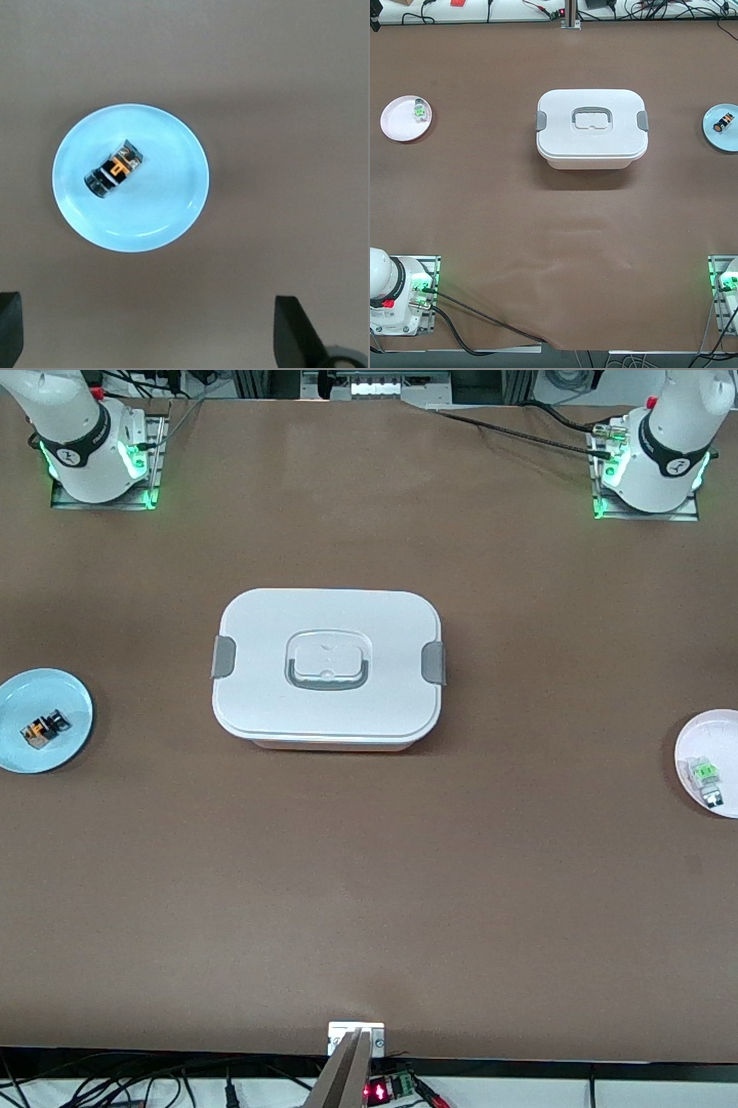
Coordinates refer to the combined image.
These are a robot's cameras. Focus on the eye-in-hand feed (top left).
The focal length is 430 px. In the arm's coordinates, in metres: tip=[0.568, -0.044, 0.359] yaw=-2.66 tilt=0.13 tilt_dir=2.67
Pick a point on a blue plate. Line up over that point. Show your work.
Blue plate: pixel (169, 202)
Going straight down, the gripper lands at: (146, 134)
Error right in the image: about 0.026 m
Error up in the image: about -0.088 m
Image right, in the arm's axes = (cos(yaw), sin(yaw)) = (cos(-2.66), sin(-2.66)) = (-0.886, -0.463)
Image up, in the arm's axes = (-sin(yaw), cos(yaw)) = (0.463, -0.886)
Move = error right * image right + error up * image up = 0.026 * (-0.886, -0.463) + (-0.088) * (0.463, -0.886) = (-0.064, 0.066) m
Goal = tip + move = (0.568, -0.044) + (-0.064, 0.066) = (0.504, 0.022) m
Length of the move = sqrt((-0.064)^2 + 0.066^2) = 0.092 m
Lined up before the move (within 0.02 m)? 0.092 >= 0.02, so no
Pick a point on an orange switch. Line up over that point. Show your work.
Orange switch: pixel (115, 170)
Going straight down, the gripper lands at: (146, 134)
Error right in the image: about -0.037 m
Error up in the image: about -0.035 m
Image right, in the arm's axes = (cos(yaw), sin(yaw)) = (cos(-2.66), sin(-2.66)) = (-0.886, -0.463)
Image up, in the arm's axes = (-sin(yaw), cos(yaw)) = (0.463, -0.886)
Move = error right * image right + error up * image up = -0.037 * (-0.886, -0.463) + (-0.035) * (0.463, -0.886) = (0.017, 0.048) m
Goal = tip + move = (0.568, -0.044) + (0.017, 0.048) = (0.585, 0.004) m
Length of the move = sqrt(0.017^2 + 0.048^2) = 0.051 m
Lined up before the move (within 0.02 m)? 0.051 >= 0.02, so no
